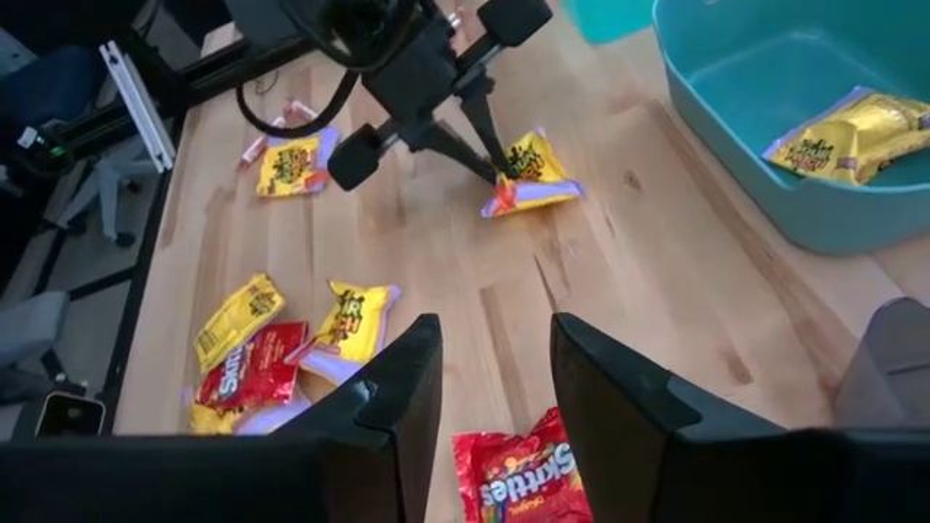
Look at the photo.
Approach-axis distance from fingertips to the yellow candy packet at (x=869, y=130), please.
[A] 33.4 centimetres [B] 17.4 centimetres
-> B
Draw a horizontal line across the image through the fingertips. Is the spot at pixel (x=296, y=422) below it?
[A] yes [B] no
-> A
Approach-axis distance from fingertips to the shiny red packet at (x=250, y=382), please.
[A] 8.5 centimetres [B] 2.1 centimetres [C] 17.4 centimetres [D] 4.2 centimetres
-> C
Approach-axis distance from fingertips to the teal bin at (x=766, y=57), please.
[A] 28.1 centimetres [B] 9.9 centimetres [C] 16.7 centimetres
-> A
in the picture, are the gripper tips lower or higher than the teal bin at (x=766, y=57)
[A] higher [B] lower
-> B
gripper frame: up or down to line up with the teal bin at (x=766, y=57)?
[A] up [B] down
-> A
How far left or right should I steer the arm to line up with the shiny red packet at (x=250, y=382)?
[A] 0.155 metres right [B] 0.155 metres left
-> B
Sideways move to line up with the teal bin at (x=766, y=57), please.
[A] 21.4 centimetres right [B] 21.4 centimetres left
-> A
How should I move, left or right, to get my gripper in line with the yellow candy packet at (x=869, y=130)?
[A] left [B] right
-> B
